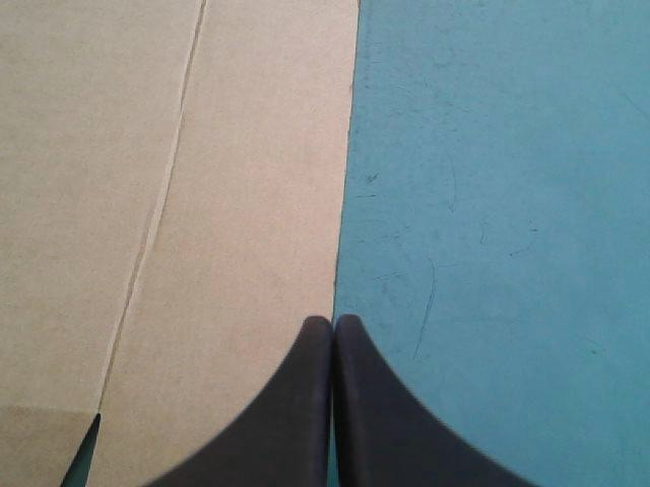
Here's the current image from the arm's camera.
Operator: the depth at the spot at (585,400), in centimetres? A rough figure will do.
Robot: 23 centimetres
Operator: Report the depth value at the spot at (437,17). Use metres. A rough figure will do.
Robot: 0.32 metres
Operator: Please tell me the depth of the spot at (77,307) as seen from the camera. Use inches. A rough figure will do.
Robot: 10 inches
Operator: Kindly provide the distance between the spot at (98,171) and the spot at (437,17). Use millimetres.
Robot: 228 millimetres
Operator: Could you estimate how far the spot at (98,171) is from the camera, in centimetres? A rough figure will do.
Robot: 28 centimetres
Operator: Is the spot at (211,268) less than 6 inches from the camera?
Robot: no
